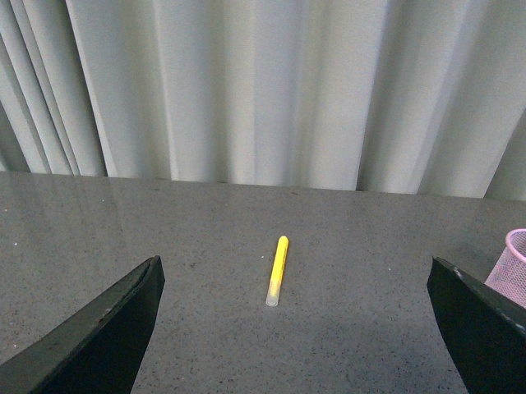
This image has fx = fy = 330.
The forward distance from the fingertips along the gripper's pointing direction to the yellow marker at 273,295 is 9.1in.
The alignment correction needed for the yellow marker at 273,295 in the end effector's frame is 0.2in right and 9.8in down.
